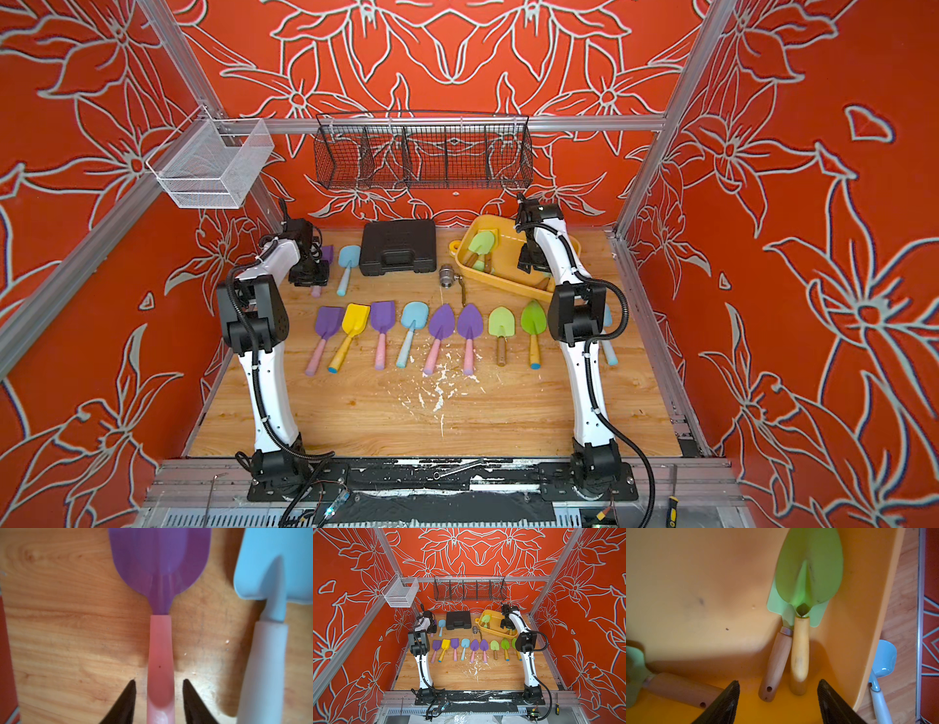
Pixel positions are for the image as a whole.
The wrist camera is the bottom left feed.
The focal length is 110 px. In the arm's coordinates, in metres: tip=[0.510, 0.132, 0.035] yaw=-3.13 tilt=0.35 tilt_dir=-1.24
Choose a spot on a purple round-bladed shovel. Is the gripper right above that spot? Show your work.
Purple round-bladed shovel: pixel (160, 570)
Where the gripper would land: (158, 684)
Offset right in the picture ≈ 0.001 m
Offset up in the picture ≈ 0.090 m
Picture right, in the arm's axes = (cos(yaw), sin(yaw)) = (cos(-3.13), sin(-3.13)) = (-1.000, -0.012)
Picture up, in the arm's axes = (-sin(yaw), cos(yaw)) = (0.012, -1.000)
Move = offset right × picture right + offset up × picture up = 0.001 × (-1.000, -0.012) + 0.090 × (0.012, -1.000) = (0.000, -0.090) m
Goal = tip + move = (0.510, 0.132) + (0.000, -0.090) = (0.510, 0.042) m
Length of the move = √(0.000² + (-0.090)²) = 0.090 m
Lined up (within 0.02 m)? 0.090 ≥ 0.02, so no
